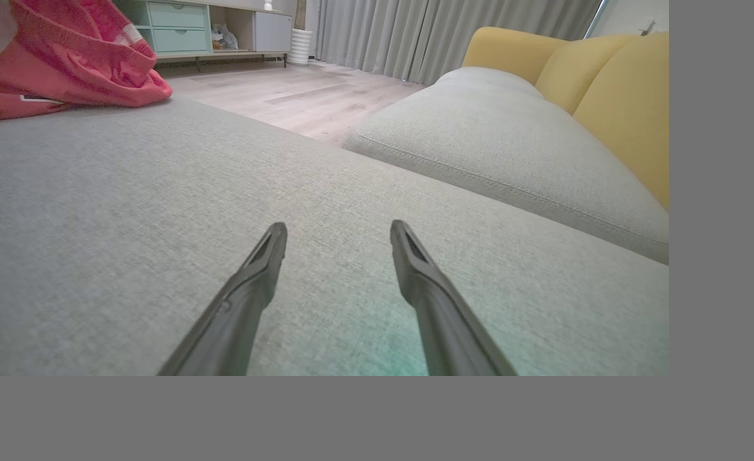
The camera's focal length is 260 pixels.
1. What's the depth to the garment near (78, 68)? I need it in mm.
250 mm.
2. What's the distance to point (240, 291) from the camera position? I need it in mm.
74 mm.
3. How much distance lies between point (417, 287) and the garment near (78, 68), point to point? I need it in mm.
375 mm.
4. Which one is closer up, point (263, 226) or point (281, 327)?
Point (281, 327).
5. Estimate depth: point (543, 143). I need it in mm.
452 mm.
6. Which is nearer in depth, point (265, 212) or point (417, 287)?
Point (417, 287).
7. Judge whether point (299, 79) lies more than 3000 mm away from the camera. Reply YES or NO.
NO.
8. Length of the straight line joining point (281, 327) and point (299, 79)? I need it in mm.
2660 mm.
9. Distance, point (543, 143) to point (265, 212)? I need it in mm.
524 mm.
